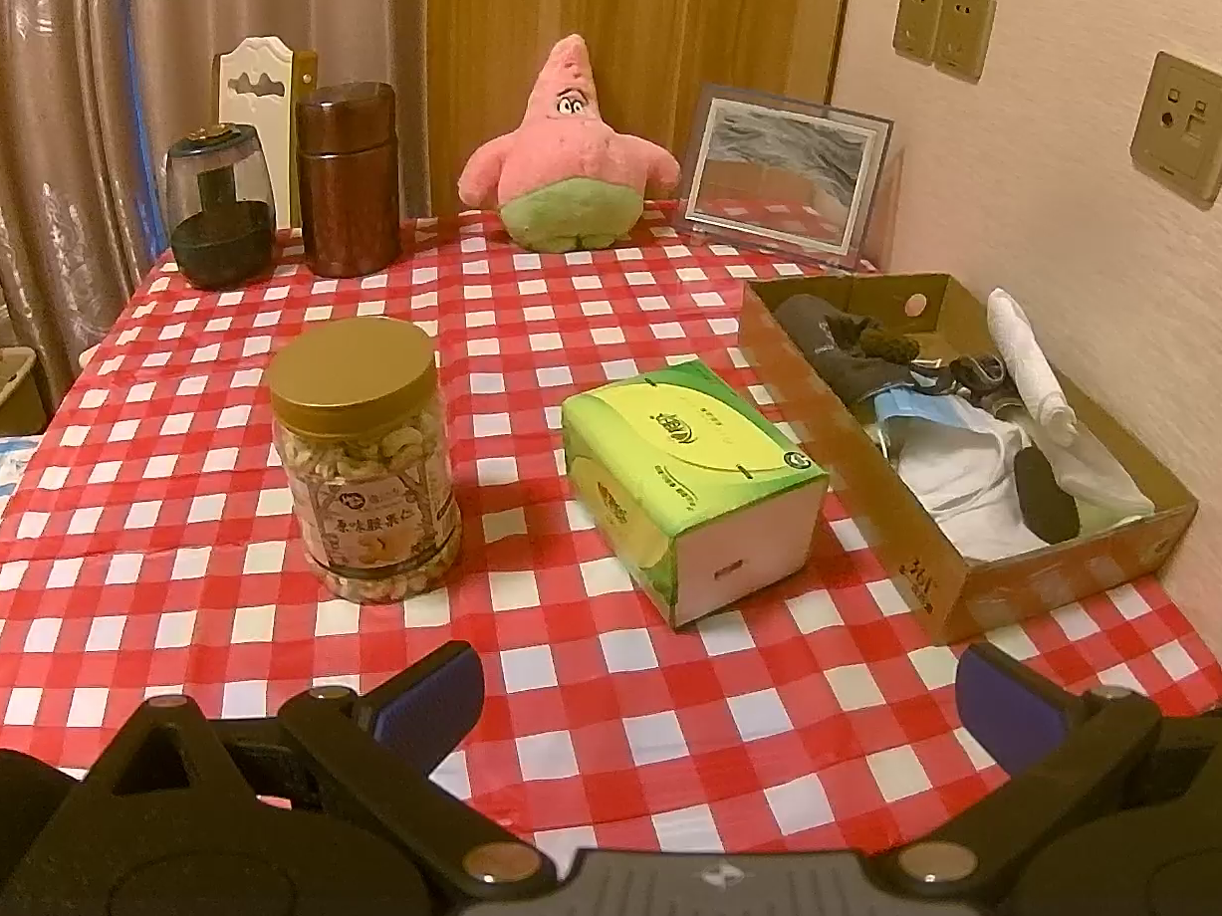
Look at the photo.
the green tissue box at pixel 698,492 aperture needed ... 11.1 centimeters.
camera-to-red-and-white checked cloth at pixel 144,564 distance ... 37.6 centimeters.
